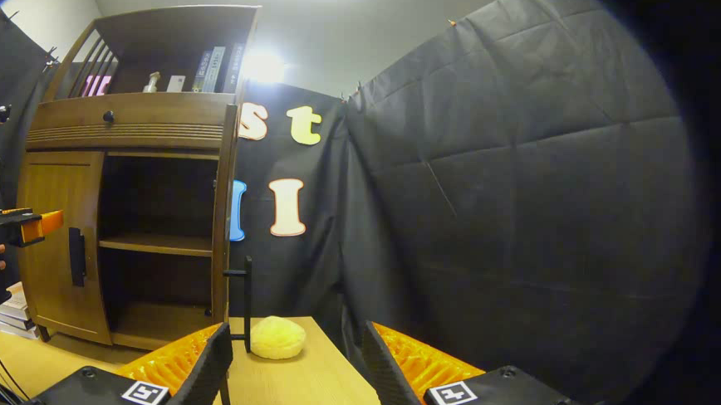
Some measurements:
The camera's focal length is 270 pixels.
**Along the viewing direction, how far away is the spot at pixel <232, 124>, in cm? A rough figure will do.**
25

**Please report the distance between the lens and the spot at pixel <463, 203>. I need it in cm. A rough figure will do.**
70

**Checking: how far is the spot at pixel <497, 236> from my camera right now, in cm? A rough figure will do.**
59

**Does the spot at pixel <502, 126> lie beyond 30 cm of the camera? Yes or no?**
yes

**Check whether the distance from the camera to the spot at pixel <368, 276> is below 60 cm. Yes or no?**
no

